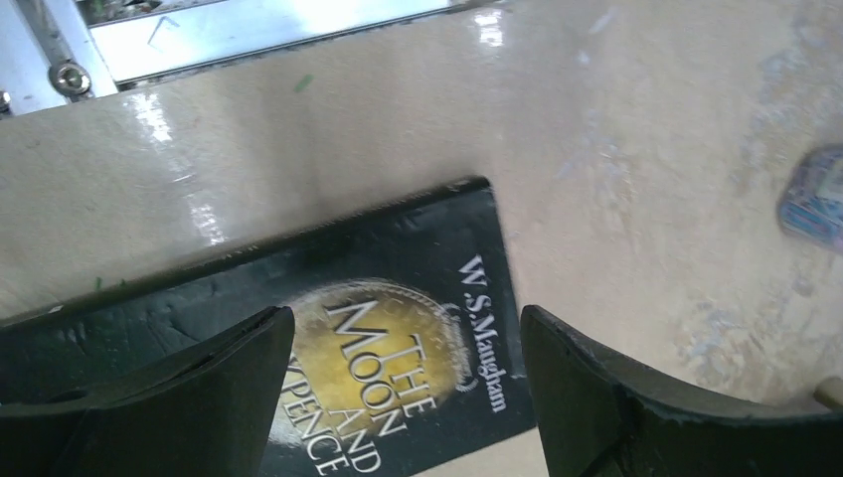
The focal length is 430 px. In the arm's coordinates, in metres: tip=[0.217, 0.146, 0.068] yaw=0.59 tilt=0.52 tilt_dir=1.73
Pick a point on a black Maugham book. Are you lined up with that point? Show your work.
Black Maugham book: at (405, 395)
Spot straight below the gripper: (387, 267)
Error right in the image ≈ 0.007 m
Error up in the image ≈ -0.072 m
Image right, in the arm's axes = (cos(yaw), sin(yaw)) = (cos(0.59), sin(0.59)) = (0.831, 0.556)
Image up, in the arm's axes = (-sin(yaw), cos(yaw)) = (-0.556, 0.831)
Move = error right × image right + error up × image up = 0.007 × (0.831, 0.556) + (-0.072) × (-0.556, 0.831) = (0.046, -0.056) m
Goal = tip + move = (0.217, 0.146) + (0.046, -0.056) = (0.263, 0.090) m
Distance to move = √(0.046² + (-0.056)²) = 0.072 m
Lined up (within 0.02 m)? 0.072 ≥ 0.02, so no
